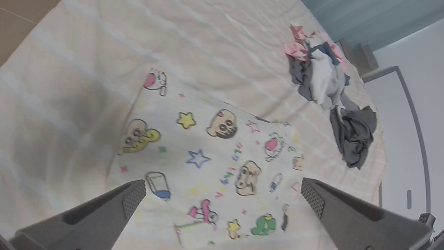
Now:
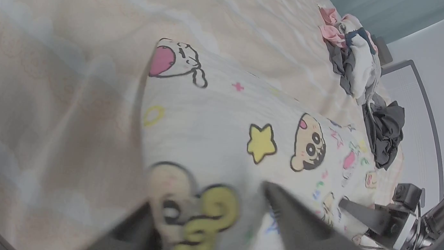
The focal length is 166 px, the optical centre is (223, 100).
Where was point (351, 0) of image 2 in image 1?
[337, 10]
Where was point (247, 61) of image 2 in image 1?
[201, 80]
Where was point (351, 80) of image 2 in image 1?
[310, 88]
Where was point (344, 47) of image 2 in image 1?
[306, 60]
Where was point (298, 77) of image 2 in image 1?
[245, 88]
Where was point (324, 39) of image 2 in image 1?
[287, 54]
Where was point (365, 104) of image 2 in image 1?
[334, 109]
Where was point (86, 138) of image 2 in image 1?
[114, 119]
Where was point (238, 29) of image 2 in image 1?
[197, 60]
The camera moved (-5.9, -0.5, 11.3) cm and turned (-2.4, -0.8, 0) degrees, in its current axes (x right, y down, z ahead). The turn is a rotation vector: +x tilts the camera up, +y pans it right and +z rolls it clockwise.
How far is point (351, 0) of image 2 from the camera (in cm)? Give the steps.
Same point in image 1: (337, 10)
Lens distortion: too large to triangulate
Depth by eye ≈ 107.1 cm
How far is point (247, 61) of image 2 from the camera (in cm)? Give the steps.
Same point in image 1: (201, 80)
Lens distortion: small
Without the rotation = (201, 80) rotated by (2.4, 0.8, 0) degrees = (203, 73)
Shift in x = 203 - 247 = -44 px
Pixels from centre = 203 - 223 = -20 px
Depth = (focal length * move right - pixels from centre * move ahead) / shift = (166 * (-5.9) - (-20) * 11.3) / (-44) = (-979.4 - (-226)) / (-44) = -753.4 / (-44) = 17.1 cm
